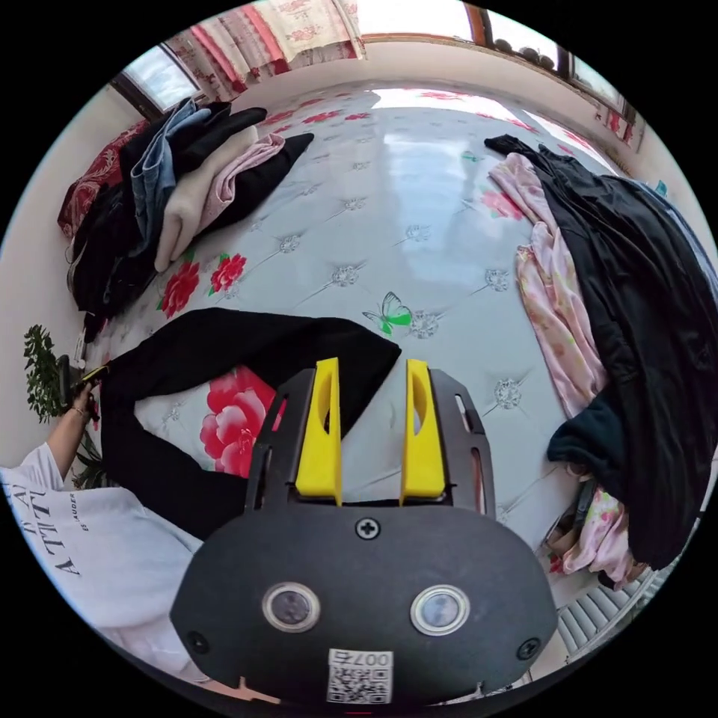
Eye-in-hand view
the black pants at pixel x=224, y=340 z distance from camera (m): 0.267
distant one of the surface at x=182, y=445, the surface at x=352, y=442: surface at x=182, y=445
the surface at x=352, y=442 → the black pants at pixel x=224, y=340 length (m): 0.230
the surface at x=371, y=236 compared to the surface at x=216, y=237, nearer: surface at x=371, y=236
the surface at x=371, y=236 / the surface at x=216, y=237 distance (m): 0.352
